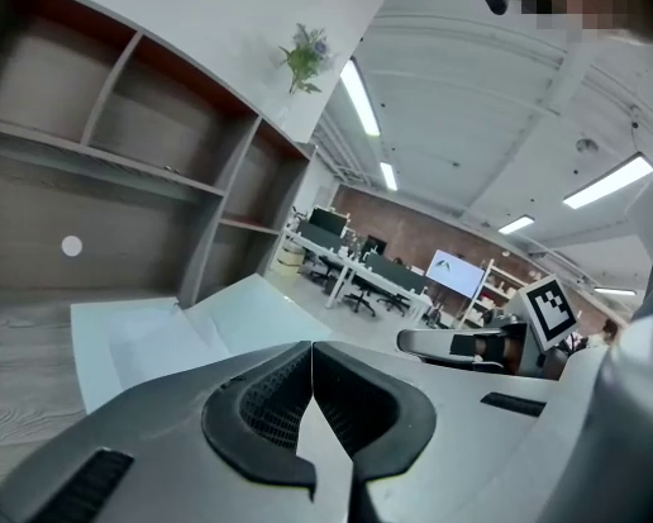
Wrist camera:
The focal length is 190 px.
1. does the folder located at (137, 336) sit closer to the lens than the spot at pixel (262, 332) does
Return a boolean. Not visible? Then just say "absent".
true
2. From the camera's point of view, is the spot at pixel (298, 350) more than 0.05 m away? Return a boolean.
true
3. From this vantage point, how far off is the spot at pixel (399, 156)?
Approximately 3.33 m.
